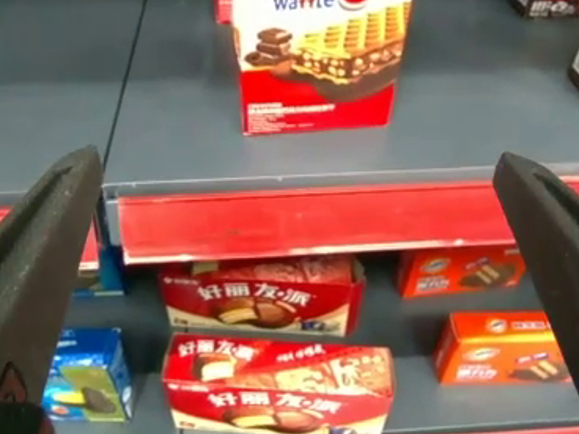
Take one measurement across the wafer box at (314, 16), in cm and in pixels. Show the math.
Physical span ~ 10.0 cm
Edge pixels: (230, 16), (409, 16)
Apparent span = 409 - 230 = 179 px
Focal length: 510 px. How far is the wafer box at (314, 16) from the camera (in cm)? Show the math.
Depth = focal length * physical span / apparent span = 510 * 10.0 / 179 = 28.5 cm
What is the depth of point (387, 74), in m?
0.310
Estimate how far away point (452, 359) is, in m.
0.572
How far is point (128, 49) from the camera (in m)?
0.408
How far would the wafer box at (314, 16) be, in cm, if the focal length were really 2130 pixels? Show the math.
Depth = focal length * physical span / apparent span = 2130 * 10.0 / 179 = 119.0 cm
